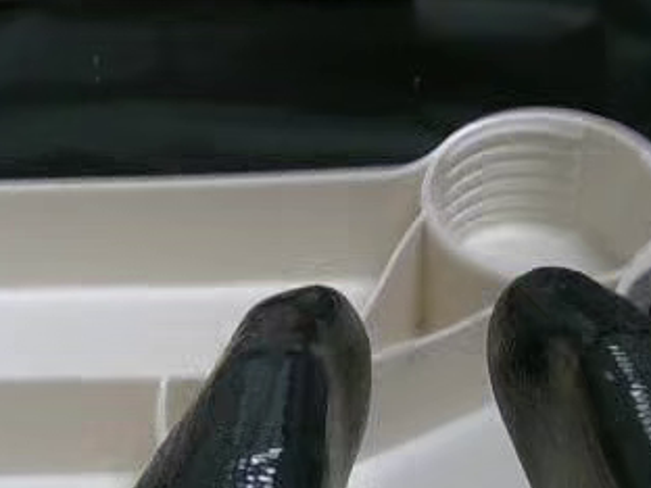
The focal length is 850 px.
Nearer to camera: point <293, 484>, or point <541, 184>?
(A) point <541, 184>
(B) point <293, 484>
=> B
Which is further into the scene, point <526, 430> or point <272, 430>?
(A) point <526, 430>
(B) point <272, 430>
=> A
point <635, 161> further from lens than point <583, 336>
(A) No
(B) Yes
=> B
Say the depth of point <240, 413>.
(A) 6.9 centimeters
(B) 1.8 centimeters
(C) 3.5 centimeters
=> A
